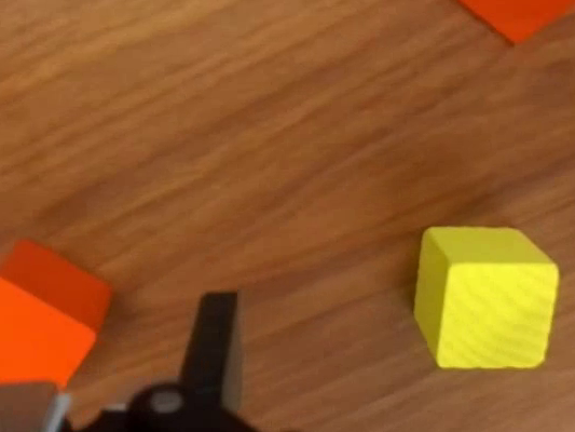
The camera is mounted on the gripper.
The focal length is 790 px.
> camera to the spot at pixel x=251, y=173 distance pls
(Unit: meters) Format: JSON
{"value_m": 0.216}
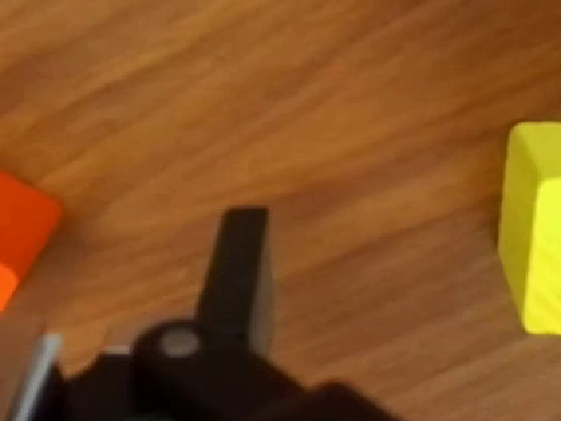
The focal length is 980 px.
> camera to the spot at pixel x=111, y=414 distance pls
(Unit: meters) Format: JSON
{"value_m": 0.116}
